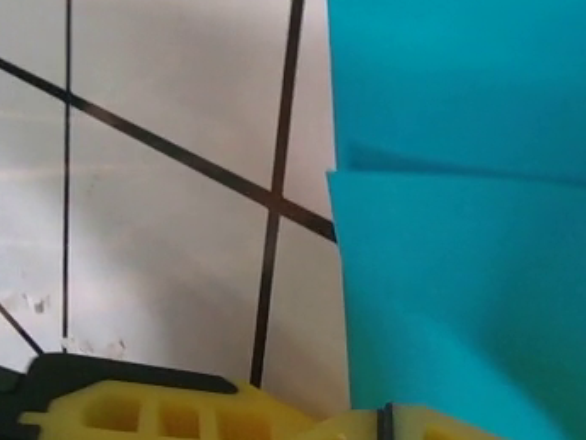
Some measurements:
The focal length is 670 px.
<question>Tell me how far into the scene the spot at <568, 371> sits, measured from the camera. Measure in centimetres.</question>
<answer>Around 9.5 centimetres.</answer>
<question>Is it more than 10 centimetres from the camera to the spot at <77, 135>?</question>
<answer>Yes.</answer>
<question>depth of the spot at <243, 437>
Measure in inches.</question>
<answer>It's roughly 5.3 inches from the lens.</answer>
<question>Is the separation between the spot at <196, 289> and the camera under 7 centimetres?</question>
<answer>No.</answer>
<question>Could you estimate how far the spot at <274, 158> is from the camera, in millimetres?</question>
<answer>142 millimetres.</answer>
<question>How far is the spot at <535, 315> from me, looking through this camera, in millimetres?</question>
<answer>Close to 98 millimetres.</answer>
